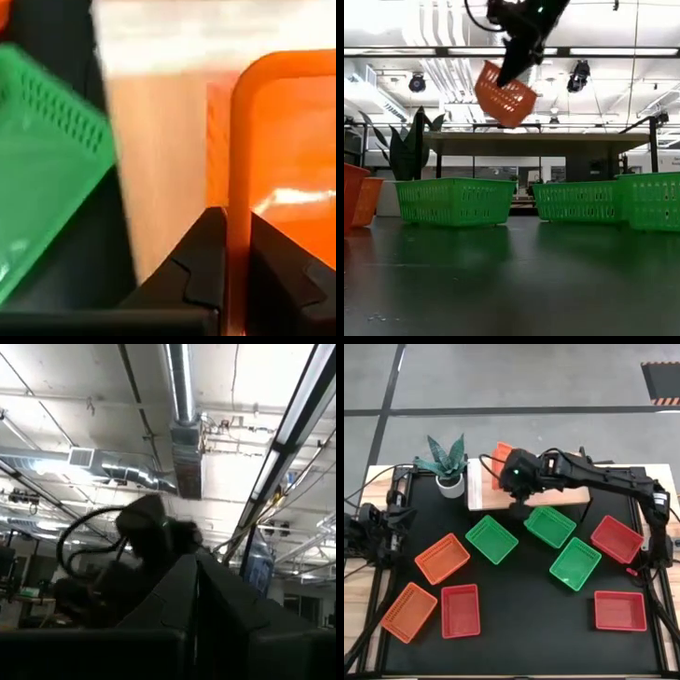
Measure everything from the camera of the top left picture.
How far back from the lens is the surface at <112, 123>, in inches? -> 7.9 in.
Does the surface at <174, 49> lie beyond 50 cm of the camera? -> Nope.
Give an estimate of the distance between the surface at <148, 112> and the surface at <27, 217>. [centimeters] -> 16.1 cm.
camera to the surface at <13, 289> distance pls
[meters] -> 0.303 m.
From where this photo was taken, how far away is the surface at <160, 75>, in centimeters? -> 20.7 cm.
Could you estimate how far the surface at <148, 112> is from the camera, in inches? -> 8.0 in.
